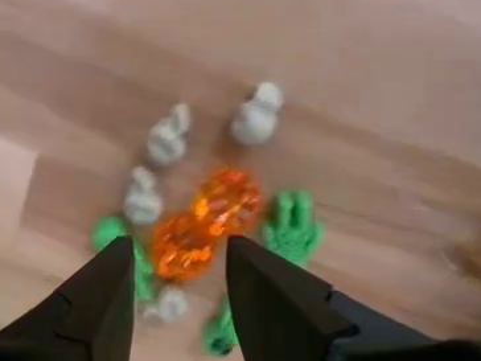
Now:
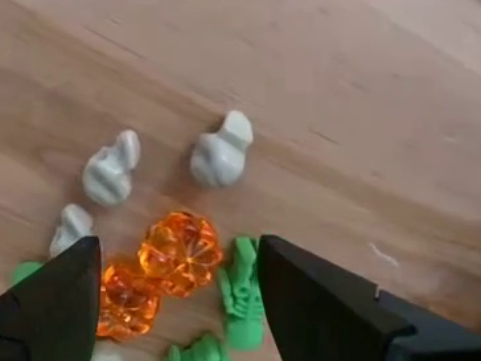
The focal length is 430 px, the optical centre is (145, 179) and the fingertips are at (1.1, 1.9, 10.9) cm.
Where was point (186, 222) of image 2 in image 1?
[231, 179]
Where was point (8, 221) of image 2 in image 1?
[91, 183]
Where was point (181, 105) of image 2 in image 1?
[224, 79]
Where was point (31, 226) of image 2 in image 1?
[108, 186]
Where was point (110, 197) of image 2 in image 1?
[168, 159]
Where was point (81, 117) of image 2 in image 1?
[144, 95]
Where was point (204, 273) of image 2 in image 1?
[250, 222]
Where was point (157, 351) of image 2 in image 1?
[214, 296]
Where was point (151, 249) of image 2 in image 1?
[204, 200]
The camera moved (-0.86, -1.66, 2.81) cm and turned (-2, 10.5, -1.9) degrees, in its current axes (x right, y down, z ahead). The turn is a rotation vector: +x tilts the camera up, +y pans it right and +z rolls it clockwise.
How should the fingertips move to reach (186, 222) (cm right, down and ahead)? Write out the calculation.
In image 1: (231, 179)
Lens distortion: small
Without the rotation = (231, 179) rotated by (2, -10.5, 1.9) degrees = (151, 166)
Shift in y = 166 - 222 = -56 px
Pixels from centre = 166 - 179 = -13 px
Depth = (focal length × move down - pixels from centre × move ahead) / shift = (430 × (-1.66) - (-13) × 2.81) / (-56) = (-713.8 - (-36.53)) / (-56) = -677.27 / (-56) = 12.1 cm
Right of the camera = (x - centre x) × depth / focal length = (186 - 145) × 12.1 / 430 = 1.2 cm
Down from the camera = (y - centre y) × depth / focal length = (222 - 179) × 12.1 / 430 = 1.2 cm
Offset = (right, down, depth) - fingertips = (1.2, 1.2, 12.1) - (1.1, 1.9, 10.9) = (0.1, -0.7, 1.2) cm
Between the fingers? maybe
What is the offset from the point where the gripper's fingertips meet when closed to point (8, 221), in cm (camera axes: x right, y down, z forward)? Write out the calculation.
In image 1: (91, 183)
Lens distortion: small
Without the rotation = (91, 183) rotated by (2, -10.5, 1.9) degrees = (8, 165)
Shift in y = 165 - 221 = -56 px
Pixels from centre = 165 - 179 = -14 px
Depth = (focal length × move down - pixels from centre × move ahead) / shift = (430 × (-1.66) - (-14) × 2.81) / (-56) = (-713.8 - (-39.34)) / (-56) = -674.46 / (-56) = 12.0 cm
Right of the camera = (x - centre x) × depth / focal length = (8 - 145) × 12.0 / 430 = -3.8 cm
Down from the camera = (y - centre y) × depth / focal length = (221 - 179) × 12.0 / 430 = 1.2 cm
Offset = (right, down, depth) - fingertips = (-3.8, 1.2, 12.0) - (1.1, 1.9, 10.9) = (-4.9, -0.7, 1.1) cm
Between the fingers? maybe
